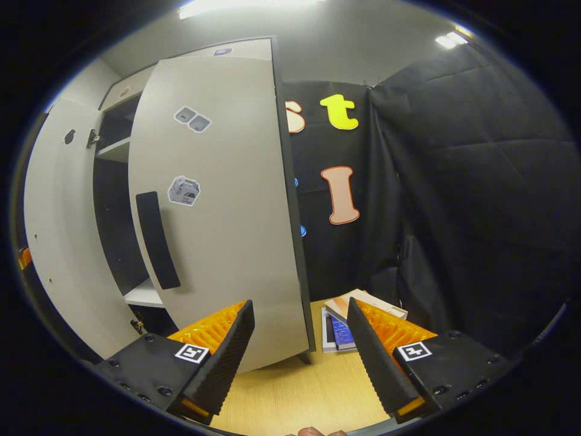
Under 72 cm from the camera, pixel <296, 256>?
[1] Yes
[2] No
Answer: 1
Range to pixel <339, 336>?
[1] 76.0 cm
[2] 46.7 cm
Answer: 2
Say which is more distant from the camera: pixel <412, 102> or pixel <400, 216>.
[1] pixel <412, 102>
[2] pixel <400, 216>
Answer: 2
